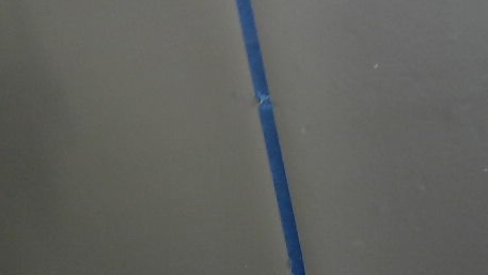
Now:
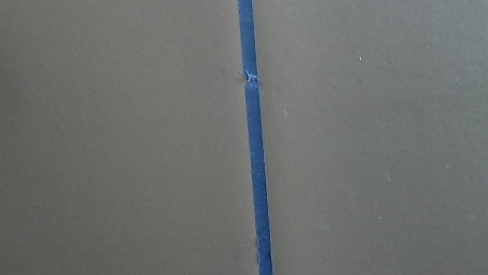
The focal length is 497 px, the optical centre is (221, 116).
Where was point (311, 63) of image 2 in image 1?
[324, 78]
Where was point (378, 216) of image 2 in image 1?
[414, 228]
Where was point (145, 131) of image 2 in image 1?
[165, 163]
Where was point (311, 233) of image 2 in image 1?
[344, 251]
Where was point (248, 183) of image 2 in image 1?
[273, 206]
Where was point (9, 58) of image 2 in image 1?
[29, 107]
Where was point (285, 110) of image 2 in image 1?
[303, 129]
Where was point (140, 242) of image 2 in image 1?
[174, 272]
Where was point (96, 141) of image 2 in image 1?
[120, 178]
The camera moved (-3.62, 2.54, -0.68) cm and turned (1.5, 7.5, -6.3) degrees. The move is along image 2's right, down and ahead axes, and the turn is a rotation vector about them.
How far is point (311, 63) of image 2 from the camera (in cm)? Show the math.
Same point in image 1: (324, 78)
Lens distortion: small
Without the rotation = (324, 78) rotated by (-1.5, -7.5, 6.3) degrees = (260, 99)
Parallax in x = 260 - 311 = -51 px
Pixels from centre = 260 - 221 = 39 px
Depth = (focal length * move right - pixels from centre * move ahead) / parallax = (497 * (-3.62) - 39 * (-0.68)) / (-51) = (-1799.14 - (-26.52)) / (-51) = -1772.62 / (-51) = 34.8 cm
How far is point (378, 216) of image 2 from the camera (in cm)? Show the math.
Same point in image 1: (414, 228)
Lens distortion: small
Without the rotation = (414, 228) rotated by (-1.5, -7.5, 6.3) degrees = (330, 253)
Parallax in x = 330 - 378 = -48 px
Pixels from centre = 330 - 221 = 109 px
Depth = (focal length * move right - pixels from centre * move ahead) / parallax = (497 * (-3.62) - 109 * (-0.68)) / (-48) = (-1799.14 - (-74.12)) / (-48) = -1725.02 / (-48) = 35.9 cm
